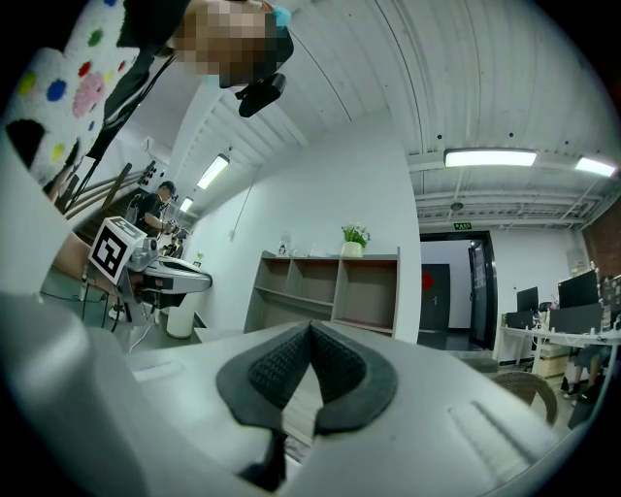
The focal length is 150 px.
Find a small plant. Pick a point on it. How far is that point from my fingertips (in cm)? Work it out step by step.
Where the fingertips would meet: at (301, 315), depth ≈ 10.7 cm
Small plant: at (356, 233), depth ≈ 66.0 cm
Ahead = object depth - fingertip depth = 66.0 - 10.7 = 55.3 cm
Right of the fingertips ≈ 22.1 cm
Down from the fingertips ≈ -11.4 cm
Straight-line distance = √(ahead² + right² + down²) = √(55.3² + 22.1² + (-11.4)²) = 60.6 cm
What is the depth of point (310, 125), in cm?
146.0
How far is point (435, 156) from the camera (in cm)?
130.4
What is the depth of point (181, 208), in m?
2.95
